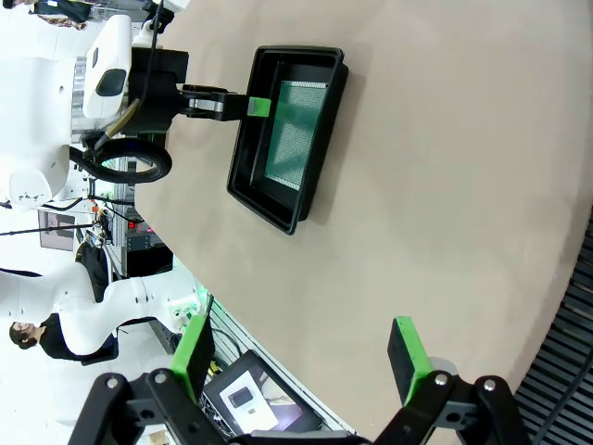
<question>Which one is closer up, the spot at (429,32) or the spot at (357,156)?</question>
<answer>I'd say the spot at (429,32).</answer>
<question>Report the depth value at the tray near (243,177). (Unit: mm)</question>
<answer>It's about 398 mm away.</answer>
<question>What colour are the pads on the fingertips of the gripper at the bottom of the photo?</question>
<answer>The fingertip pads are bright green.</answer>
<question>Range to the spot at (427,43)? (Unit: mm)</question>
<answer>Around 233 mm.</answer>
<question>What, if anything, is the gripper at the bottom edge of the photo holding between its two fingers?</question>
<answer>Nothing; it is empty</answer>
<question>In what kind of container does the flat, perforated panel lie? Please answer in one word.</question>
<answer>Tray</answer>
